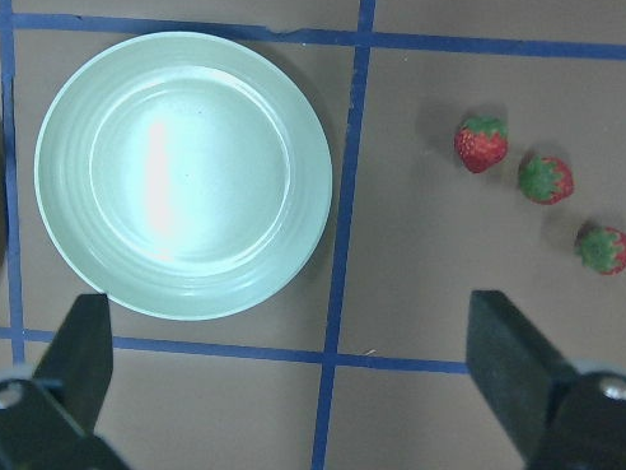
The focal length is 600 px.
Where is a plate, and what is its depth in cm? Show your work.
Location: (182, 163)
Endpoints: (34, 175), (331, 175)
Apparent span = 331 - 34 = 297 px
Physical span ≈ 19.6 cm
Depth = focal length · physical span / apparent span = 600 · 19.6 / 297 = 39.6 cm
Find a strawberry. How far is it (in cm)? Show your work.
Location: (480, 142)
Endpoints: (480, 116), (480, 172)
Apparent span = 172 - 116 = 56 px
Physical span ≈ 3.6 cm
Depth = focal length · physical span / apparent span = 600 · 3.6 / 56 = 38.6 cm
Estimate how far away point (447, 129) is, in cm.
40.1
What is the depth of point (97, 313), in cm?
13.2
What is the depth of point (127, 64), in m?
0.38
